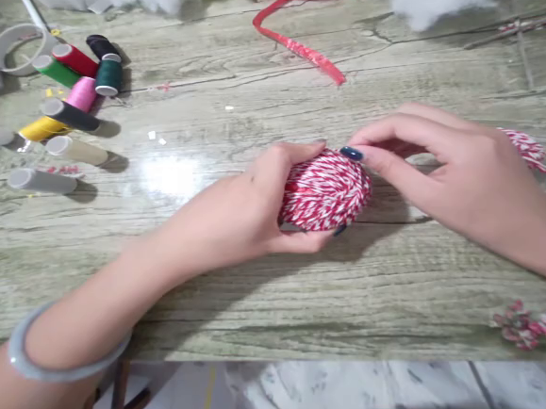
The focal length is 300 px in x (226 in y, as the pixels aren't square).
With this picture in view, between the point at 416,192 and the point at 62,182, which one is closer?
the point at 416,192

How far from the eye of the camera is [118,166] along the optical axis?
29.1 cm

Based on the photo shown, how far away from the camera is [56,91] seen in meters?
0.31

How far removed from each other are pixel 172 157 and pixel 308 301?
0.20m

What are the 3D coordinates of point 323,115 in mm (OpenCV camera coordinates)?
(49, -114, 270)

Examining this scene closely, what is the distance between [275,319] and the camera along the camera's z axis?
0.850ft

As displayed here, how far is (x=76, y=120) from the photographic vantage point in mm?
269

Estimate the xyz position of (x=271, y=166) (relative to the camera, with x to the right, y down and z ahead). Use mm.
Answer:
(-1, -31, 180)

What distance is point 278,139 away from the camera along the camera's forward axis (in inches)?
10.75

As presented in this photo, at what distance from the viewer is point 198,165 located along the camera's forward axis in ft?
0.92

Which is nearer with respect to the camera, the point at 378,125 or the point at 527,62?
the point at 378,125

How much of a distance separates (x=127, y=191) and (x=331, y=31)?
0.31 meters

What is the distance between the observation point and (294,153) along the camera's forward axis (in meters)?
0.18

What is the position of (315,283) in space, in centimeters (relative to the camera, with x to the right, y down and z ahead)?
(3.3, 7.8, 25.7)

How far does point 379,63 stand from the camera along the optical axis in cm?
26.8

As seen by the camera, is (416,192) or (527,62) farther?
(527,62)

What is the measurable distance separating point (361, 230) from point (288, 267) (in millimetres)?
71

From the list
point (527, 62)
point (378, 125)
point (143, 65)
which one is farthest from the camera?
point (143, 65)

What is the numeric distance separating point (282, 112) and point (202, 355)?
27.3 centimetres

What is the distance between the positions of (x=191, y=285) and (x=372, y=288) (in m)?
0.14

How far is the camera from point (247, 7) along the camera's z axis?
293 millimetres

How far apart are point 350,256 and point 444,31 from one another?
1.005 feet

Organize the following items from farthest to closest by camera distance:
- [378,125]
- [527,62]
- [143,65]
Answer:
[143,65] → [527,62] → [378,125]
